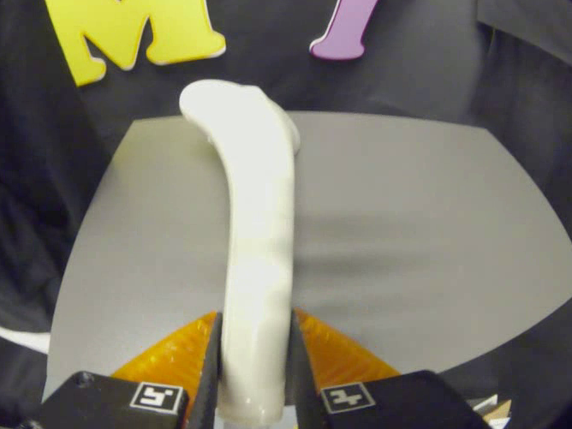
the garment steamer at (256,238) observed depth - 14.6 cm
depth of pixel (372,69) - 57.9 cm
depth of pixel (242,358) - 10.5 cm
